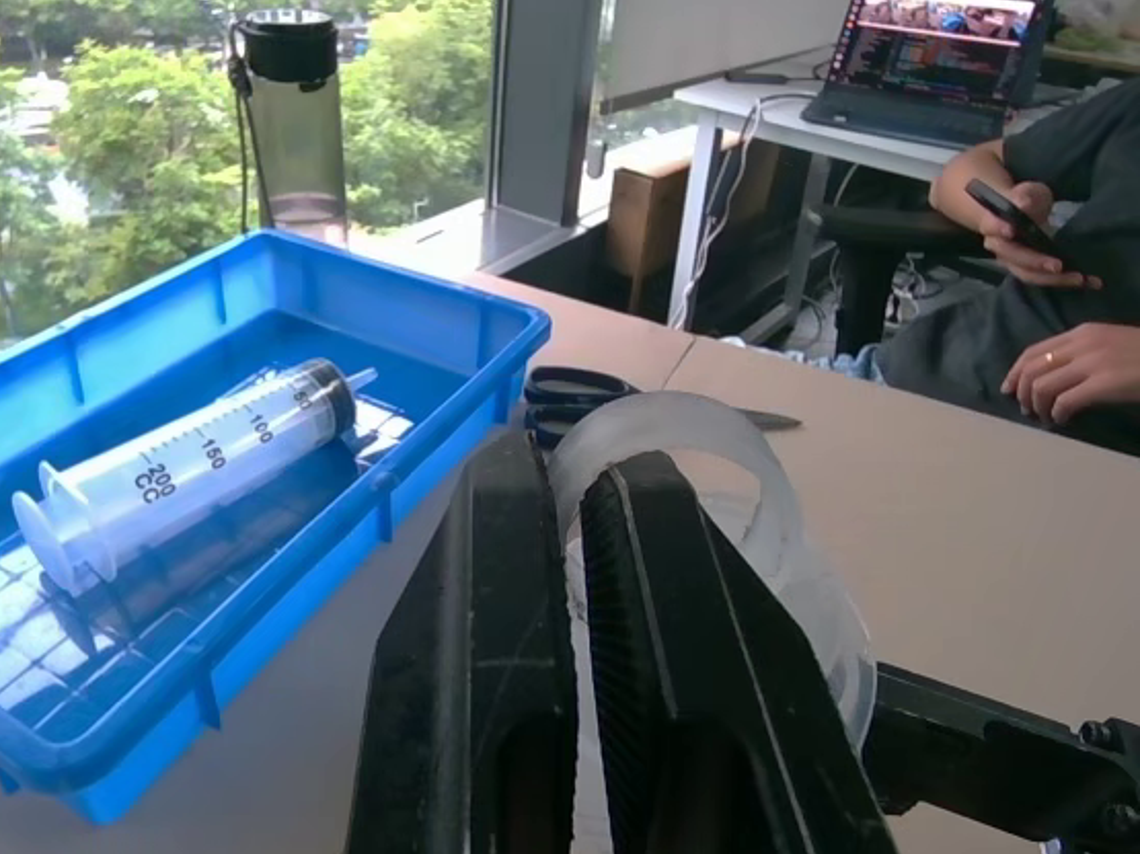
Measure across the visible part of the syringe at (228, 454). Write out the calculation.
Actual span ≈ 17.5 cm
Endpoints: (28, 542), (353, 400)
Span in the image = sqrt((353 - 28)^2 + (542 - 400)^2) = 355 px
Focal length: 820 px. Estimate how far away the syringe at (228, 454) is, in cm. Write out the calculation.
Distance = focal length * actual span / span in the image = 820 * 17.5 / 355 = 40.4 cm
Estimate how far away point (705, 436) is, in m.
0.10
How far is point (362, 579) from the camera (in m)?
0.38
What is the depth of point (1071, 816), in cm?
16.9
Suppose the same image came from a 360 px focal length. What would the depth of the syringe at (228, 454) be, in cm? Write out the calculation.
Distance = focal length * actual span / span in the image = 360 * 17.5 / 355 = 17.7 cm
